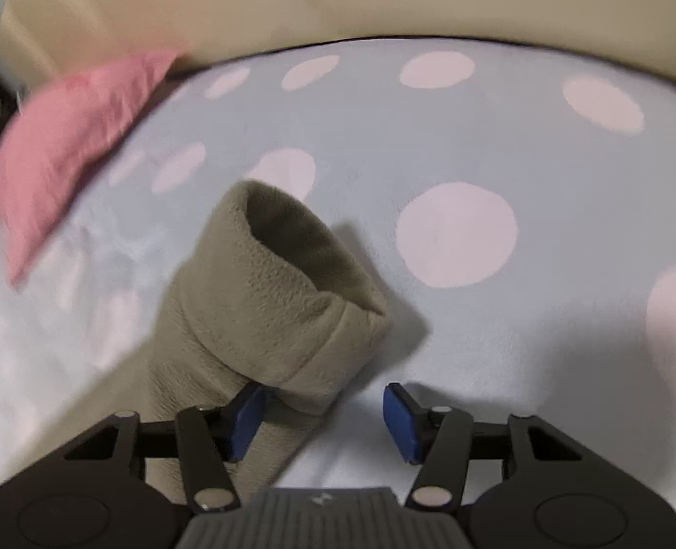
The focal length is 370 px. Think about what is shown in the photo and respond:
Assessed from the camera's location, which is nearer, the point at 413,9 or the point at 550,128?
the point at 550,128

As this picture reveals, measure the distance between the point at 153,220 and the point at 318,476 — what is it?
27.8 centimetres

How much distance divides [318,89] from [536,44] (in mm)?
224

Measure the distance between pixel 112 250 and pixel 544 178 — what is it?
1.235ft

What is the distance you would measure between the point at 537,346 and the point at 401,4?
0.35 m

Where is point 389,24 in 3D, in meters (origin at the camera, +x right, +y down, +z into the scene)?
(0.057, -0.272, 0.333)

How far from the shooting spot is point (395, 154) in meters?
0.25

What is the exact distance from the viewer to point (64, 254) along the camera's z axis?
0.38 m

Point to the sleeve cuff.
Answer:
(291,286)

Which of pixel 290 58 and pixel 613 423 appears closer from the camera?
pixel 613 423

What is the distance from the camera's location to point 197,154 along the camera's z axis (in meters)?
0.35

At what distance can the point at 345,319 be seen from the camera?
0.13 metres

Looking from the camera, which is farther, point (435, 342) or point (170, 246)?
point (170, 246)

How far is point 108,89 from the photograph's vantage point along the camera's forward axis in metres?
0.44

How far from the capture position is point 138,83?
463 millimetres

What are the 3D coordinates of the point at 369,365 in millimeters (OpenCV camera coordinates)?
(15, 44, 174)

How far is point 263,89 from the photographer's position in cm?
38.7

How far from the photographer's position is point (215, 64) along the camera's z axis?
20.51 inches
